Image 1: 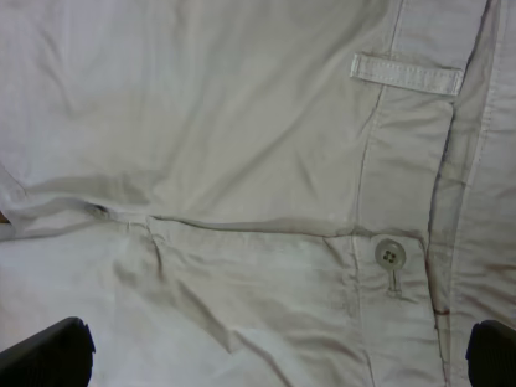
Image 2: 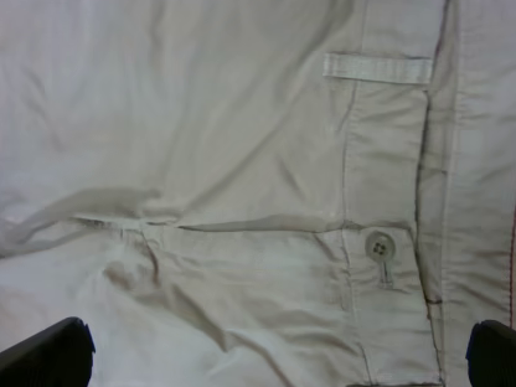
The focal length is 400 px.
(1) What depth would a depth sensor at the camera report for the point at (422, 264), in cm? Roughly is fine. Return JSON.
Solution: {"answer_cm": 22}
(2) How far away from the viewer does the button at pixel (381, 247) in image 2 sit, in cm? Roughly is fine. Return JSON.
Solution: {"answer_cm": 23}
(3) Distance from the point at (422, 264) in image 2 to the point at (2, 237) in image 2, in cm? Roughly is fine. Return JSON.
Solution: {"answer_cm": 39}
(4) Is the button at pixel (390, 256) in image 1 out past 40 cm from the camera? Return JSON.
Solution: {"answer": false}
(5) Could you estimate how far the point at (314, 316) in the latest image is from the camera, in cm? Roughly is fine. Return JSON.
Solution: {"answer_cm": 25}
